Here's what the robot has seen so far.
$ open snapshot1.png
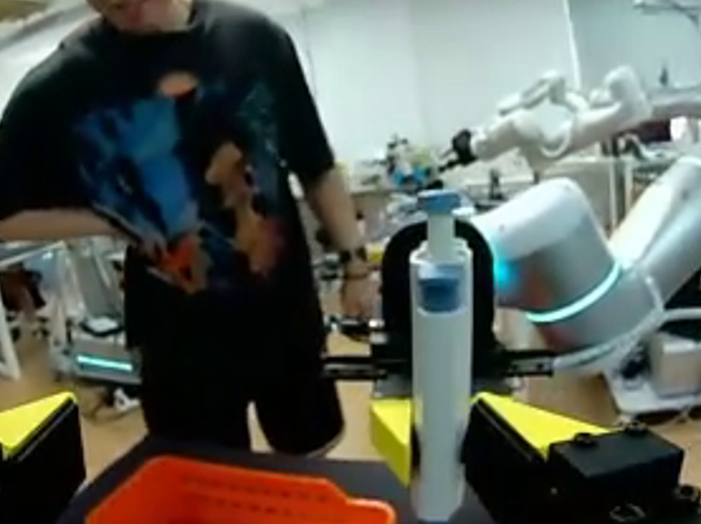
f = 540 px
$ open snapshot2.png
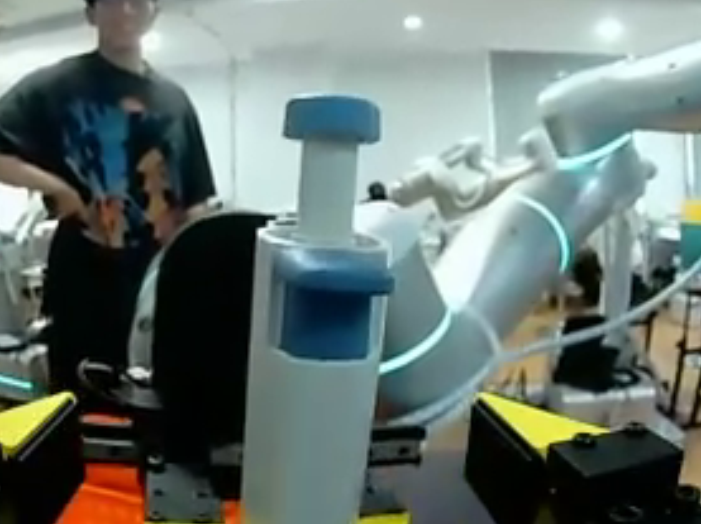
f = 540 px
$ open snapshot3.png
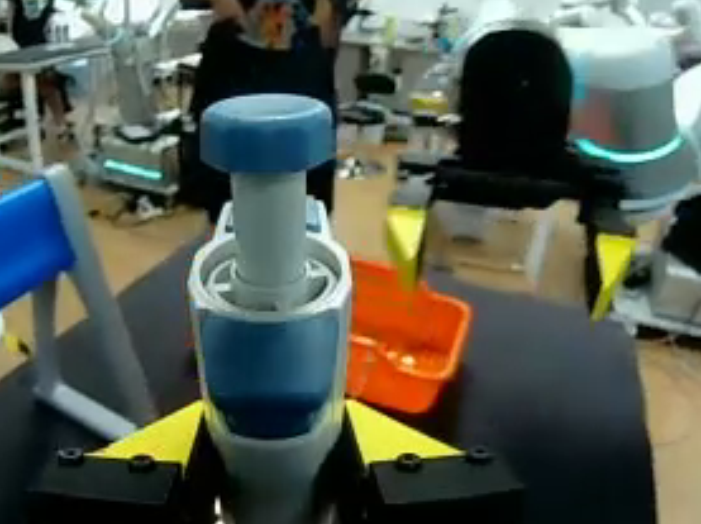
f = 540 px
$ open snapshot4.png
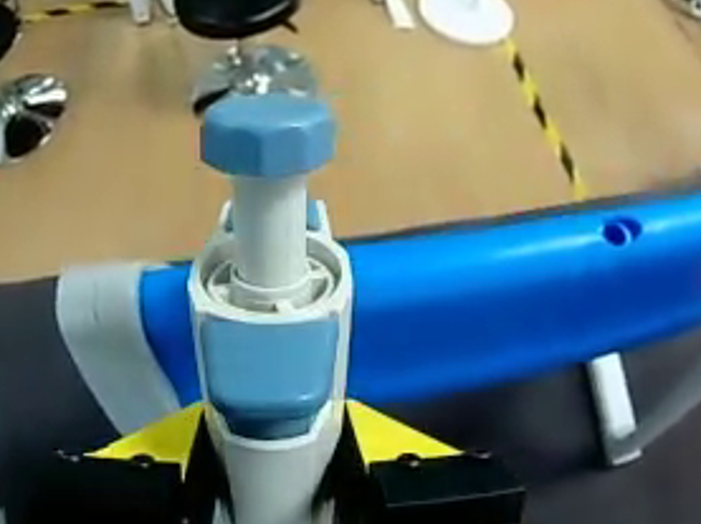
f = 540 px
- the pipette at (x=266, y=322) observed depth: 7 centimeters
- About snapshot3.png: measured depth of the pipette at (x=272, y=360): 8 centimeters
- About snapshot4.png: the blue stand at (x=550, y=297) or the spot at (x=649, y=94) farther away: the spot at (x=649, y=94)
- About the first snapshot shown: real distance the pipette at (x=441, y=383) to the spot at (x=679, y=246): 35 centimeters
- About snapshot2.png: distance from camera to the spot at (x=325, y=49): 505 centimeters
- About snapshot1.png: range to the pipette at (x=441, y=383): 21 centimeters
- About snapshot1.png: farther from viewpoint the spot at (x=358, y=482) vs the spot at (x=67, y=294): the spot at (x=67, y=294)
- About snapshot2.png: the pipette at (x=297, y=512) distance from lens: 9 centimeters
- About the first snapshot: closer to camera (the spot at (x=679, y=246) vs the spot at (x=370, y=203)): the spot at (x=679, y=246)
